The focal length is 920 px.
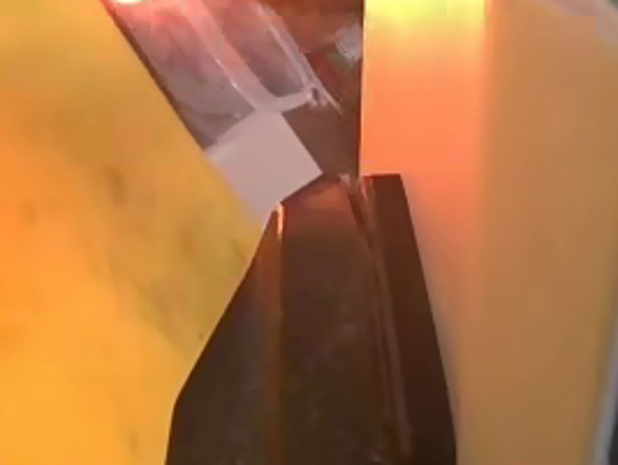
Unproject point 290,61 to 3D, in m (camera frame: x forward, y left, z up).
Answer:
(0.555, 0.012, 0.105)

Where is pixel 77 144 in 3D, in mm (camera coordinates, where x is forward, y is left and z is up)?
(362, 93, 35)

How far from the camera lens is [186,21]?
47.2 centimetres

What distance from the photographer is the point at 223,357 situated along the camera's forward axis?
0.07 m

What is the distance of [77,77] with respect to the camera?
1.294 ft

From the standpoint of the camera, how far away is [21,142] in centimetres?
32.7

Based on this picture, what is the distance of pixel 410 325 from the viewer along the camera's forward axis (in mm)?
67

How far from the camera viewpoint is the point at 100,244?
0.34 metres

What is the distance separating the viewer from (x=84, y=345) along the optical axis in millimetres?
297

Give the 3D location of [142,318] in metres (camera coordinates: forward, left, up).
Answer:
(0.335, 0.061, -0.031)

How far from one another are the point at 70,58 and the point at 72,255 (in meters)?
0.12

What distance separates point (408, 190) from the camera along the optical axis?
0.256ft

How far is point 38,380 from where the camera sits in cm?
26.8
